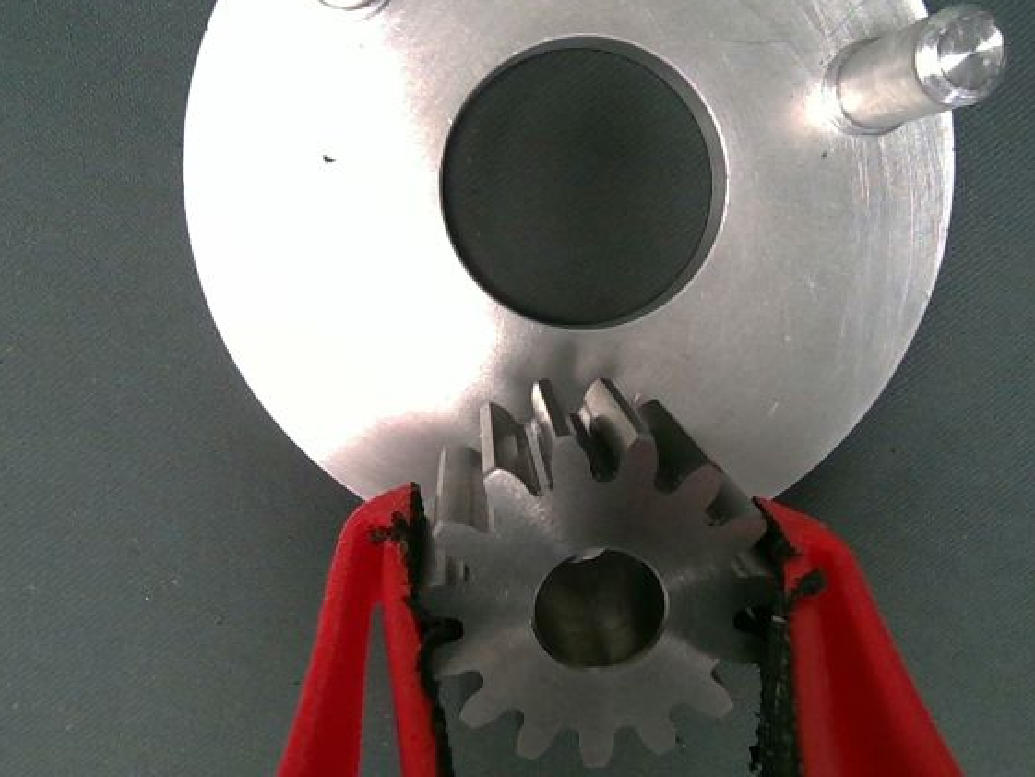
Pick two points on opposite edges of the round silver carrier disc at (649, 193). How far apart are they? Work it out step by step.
Physical size ≈ 13.2 cm
Edge pixels: (187, 193), (951, 193)
Size in pixels = 951 - 187 = 764 px
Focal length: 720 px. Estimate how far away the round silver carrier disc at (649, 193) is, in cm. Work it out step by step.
Depth = focal length * physical size / size in pixels = 720 * 13.2 / 764 = 12.4 cm
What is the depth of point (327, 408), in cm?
12.6
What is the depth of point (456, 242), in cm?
12.8
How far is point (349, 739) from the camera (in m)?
0.066
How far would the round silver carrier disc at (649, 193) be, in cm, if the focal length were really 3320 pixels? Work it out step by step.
Depth = focal length * physical size / size in pixels = 3320 * 13.2 / 764 = 57.4 cm
